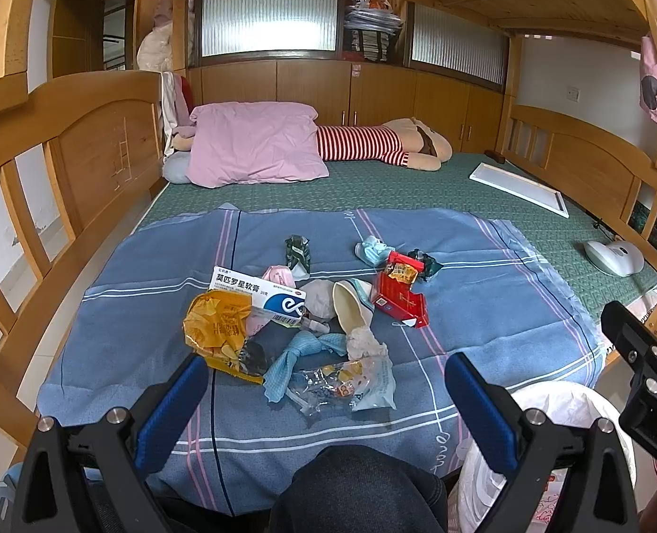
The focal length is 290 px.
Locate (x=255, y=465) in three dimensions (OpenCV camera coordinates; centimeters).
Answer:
(-8.3, 22.5, 26.6)

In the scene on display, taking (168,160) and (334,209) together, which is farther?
(168,160)

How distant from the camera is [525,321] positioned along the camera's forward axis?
45.5cm

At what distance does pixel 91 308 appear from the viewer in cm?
42.6

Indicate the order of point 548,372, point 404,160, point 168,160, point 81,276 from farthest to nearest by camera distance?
point 404,160 → point 168,160 → point 81,276 → point 548,372

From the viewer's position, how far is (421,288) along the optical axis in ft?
1.72

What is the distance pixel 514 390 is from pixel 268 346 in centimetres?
37.9

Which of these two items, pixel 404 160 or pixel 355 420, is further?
pixel 404 160

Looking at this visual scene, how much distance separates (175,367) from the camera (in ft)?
1.16

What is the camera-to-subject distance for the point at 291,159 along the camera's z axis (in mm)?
952

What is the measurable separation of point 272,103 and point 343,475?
4.234 feet

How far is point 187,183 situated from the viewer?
0.96 m

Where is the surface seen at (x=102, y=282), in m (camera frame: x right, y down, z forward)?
(-0.492, 0.030, 0.491)

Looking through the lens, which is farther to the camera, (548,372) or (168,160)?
(168,160)

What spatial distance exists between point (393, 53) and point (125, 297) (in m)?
1.78

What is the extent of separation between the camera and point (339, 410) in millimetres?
326

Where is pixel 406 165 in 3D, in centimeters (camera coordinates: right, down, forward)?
(33.7, -43.7, 116.9)

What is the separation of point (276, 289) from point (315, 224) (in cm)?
33.7

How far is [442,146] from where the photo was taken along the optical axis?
123.1 centimetres

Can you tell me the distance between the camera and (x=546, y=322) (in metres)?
0.45

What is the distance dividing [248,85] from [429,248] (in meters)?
1.23

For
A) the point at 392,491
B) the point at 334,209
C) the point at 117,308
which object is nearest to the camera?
the point at 392,491

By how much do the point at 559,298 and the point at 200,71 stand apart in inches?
67.06
